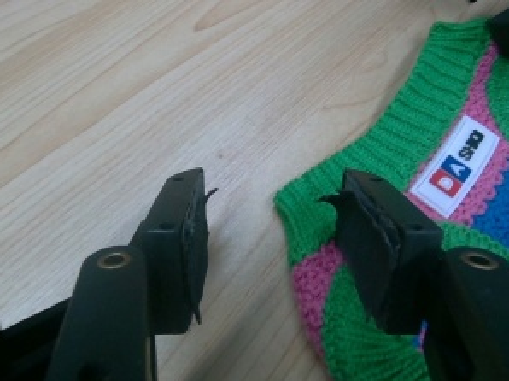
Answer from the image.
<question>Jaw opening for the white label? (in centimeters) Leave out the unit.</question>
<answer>1.5</answer>
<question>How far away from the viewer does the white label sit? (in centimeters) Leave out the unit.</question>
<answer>12.2</answer>
